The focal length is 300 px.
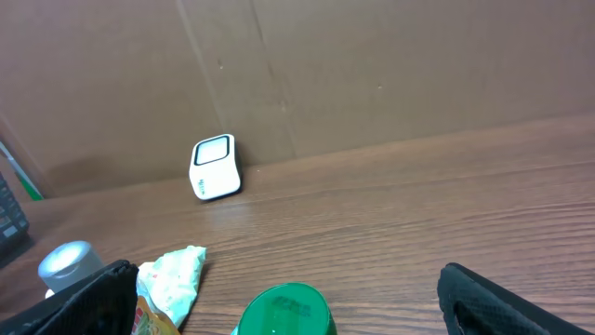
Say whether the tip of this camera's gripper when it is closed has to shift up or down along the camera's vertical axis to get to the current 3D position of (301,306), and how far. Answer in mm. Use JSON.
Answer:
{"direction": "down", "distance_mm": 63}

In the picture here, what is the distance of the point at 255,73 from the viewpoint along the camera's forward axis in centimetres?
59.6

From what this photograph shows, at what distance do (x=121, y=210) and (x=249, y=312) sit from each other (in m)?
0.56

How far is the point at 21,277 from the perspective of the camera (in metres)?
0.51

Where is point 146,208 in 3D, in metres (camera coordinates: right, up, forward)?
(-0.311, -0.089, 0.630)

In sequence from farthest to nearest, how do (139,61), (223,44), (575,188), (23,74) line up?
1. (23,74)
2. (139,61)
3. (223,44)
4. (575,188)

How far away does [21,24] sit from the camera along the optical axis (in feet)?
2.13

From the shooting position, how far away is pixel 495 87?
0.53 metres

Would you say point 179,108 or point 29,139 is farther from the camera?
point 29,139

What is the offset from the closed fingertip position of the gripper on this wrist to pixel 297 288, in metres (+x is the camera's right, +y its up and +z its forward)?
(0.002, -0.057, 0.132)

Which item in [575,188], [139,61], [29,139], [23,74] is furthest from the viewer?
[29,139]

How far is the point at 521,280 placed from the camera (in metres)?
0.27

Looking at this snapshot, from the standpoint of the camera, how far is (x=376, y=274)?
0.32 meters

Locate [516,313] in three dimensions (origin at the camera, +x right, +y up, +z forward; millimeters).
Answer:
(47, -31, 63)

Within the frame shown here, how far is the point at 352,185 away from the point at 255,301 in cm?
31.0

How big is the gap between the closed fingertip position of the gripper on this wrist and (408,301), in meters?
0.24

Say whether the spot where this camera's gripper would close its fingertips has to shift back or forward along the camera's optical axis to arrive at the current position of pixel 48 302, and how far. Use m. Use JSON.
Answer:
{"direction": "back", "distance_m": 0.031}

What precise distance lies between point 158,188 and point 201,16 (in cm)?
39.7

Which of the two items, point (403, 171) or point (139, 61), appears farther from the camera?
point (139, 61)

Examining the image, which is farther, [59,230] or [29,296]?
[59,230]

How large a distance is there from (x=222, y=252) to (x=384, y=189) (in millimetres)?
257

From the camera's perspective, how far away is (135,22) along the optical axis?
596 millimetres

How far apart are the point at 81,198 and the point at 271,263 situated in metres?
0.68

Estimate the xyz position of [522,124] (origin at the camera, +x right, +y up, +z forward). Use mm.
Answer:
(406, 75, 534)

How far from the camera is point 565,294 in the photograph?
0.25 m

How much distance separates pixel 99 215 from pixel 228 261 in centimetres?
42.9

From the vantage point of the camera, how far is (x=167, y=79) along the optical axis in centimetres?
64.0
